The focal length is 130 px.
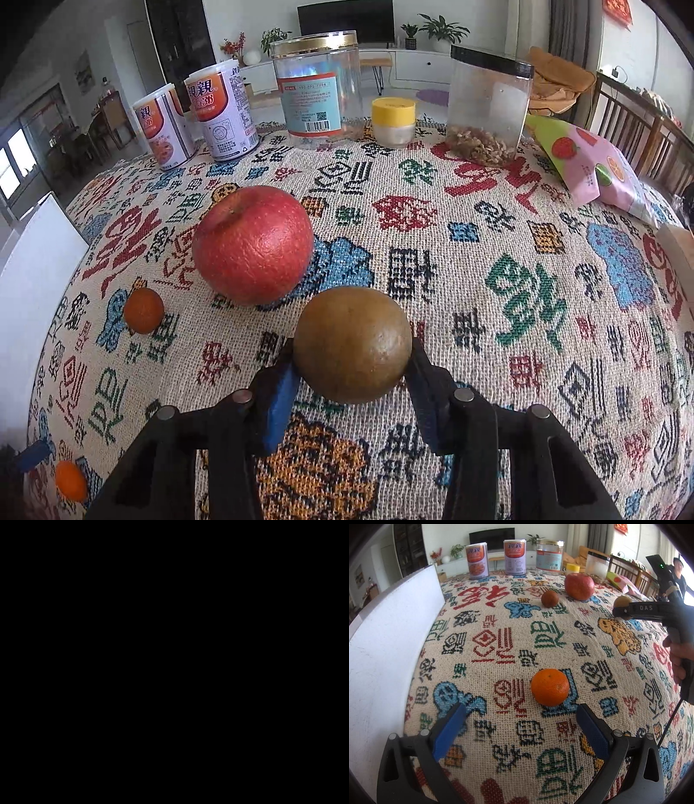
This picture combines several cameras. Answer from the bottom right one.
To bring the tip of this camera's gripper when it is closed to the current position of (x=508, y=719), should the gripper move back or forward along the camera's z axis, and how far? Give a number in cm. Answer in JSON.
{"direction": "back", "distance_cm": 2.3}

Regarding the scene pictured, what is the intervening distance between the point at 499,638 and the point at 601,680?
133 millimetres

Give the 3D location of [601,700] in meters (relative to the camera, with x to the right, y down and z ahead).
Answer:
(0.083, 0.034, 0.113)

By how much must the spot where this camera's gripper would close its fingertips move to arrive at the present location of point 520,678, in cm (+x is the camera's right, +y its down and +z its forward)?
(0.1, -2.3, 0.0)

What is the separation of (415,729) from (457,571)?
2899 mm

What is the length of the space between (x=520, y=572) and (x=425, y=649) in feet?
1.09

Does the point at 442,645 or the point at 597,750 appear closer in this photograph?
the point at 597,750

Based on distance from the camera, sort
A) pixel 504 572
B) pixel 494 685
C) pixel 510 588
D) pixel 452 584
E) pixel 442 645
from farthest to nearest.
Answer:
1. pixel 504 572
2. pixel 452 584
3. pixel 510 588
4. pixel 442 645
5. pixel 494 685

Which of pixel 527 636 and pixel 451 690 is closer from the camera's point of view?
pixel 451 690

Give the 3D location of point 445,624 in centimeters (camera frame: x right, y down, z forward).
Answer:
(-12.2, -6.9, 18.8)

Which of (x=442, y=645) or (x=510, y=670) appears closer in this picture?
(x=510, y=670)

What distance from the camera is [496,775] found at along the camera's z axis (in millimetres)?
78

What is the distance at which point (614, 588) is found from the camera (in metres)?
0.34

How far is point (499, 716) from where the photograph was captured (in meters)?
0.11

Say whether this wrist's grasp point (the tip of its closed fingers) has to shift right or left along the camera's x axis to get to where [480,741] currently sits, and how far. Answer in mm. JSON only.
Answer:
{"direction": "left", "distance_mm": 32}

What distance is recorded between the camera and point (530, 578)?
1.035 ft

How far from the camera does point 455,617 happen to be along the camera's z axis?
199 mm

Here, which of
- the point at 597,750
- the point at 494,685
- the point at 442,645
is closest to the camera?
the point at 597,750

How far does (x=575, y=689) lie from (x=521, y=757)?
0.08 m

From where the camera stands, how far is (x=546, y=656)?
0.483ft

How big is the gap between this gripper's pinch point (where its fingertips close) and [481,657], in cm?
6.4

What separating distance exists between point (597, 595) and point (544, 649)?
0.27 m

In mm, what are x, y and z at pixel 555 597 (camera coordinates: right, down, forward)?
(60, -114, 193)

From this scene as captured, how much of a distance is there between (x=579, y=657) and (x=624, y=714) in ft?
0.28

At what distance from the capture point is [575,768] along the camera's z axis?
0.08 meters

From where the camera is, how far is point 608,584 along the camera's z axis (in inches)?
14.44

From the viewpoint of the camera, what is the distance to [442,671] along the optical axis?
0.14 meters
